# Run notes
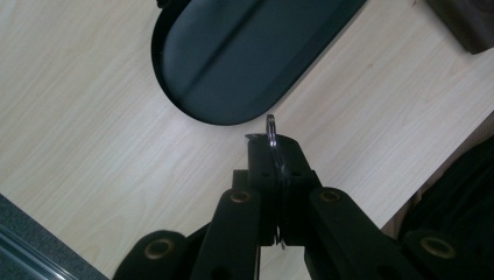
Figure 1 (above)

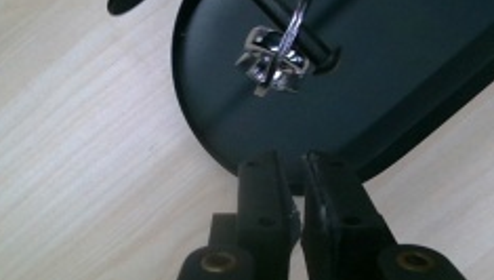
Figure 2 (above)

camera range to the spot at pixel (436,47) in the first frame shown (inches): 12
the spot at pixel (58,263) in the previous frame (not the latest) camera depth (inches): 39
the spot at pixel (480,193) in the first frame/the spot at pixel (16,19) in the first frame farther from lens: spot at pixel (480,193) in the first frame
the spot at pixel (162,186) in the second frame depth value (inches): 11
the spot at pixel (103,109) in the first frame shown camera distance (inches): 12
